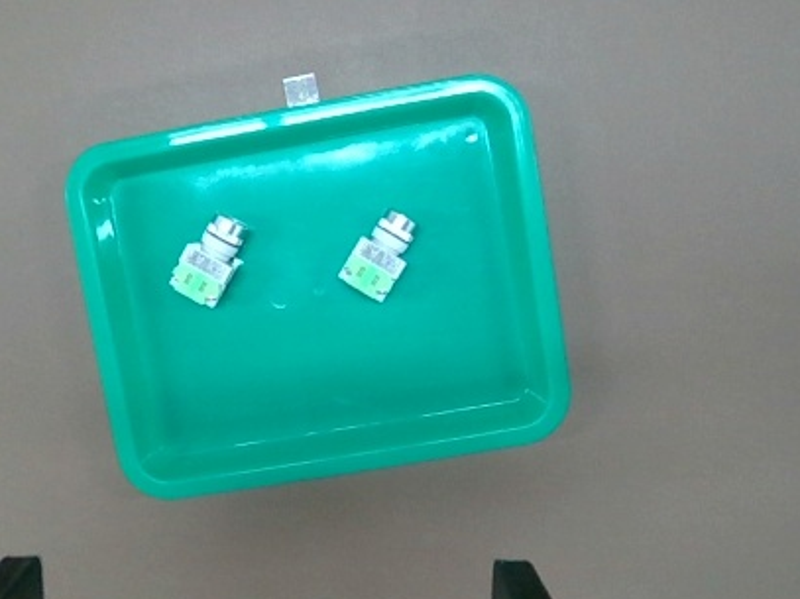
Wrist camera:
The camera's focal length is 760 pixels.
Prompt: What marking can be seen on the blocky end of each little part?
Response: A bright green patch with small dark marks

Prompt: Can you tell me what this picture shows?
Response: Two small white and green parts with silvery ends lie in a green tray on a plain greyish-brown surface, with two dark gripper tips at the bottom edge.

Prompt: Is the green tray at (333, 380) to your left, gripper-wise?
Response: No

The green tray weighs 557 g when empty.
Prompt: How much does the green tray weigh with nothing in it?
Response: The green tray weighs 557 g when empty.

